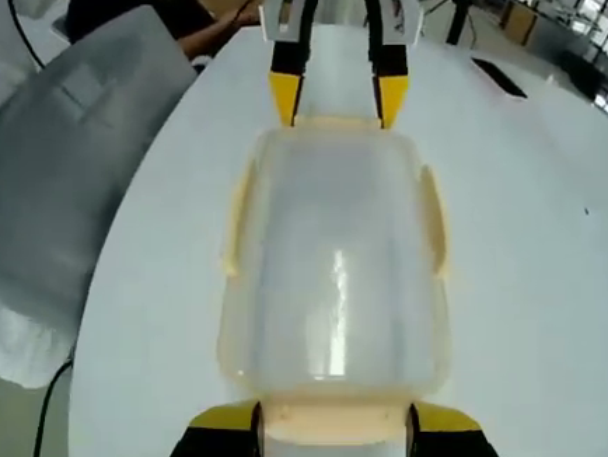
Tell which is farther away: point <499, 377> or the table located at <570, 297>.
The table located at <570, 297>.
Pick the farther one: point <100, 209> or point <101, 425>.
Point <100, 209>.
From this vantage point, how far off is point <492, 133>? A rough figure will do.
34 centimeters.
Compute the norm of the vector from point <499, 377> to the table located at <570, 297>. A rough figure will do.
13 centimeters.
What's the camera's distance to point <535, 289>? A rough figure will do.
21 centimeters.
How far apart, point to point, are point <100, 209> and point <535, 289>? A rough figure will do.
47 centimeters.
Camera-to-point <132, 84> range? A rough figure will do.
33 centimeters.
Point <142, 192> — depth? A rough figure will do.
29 centimeters.
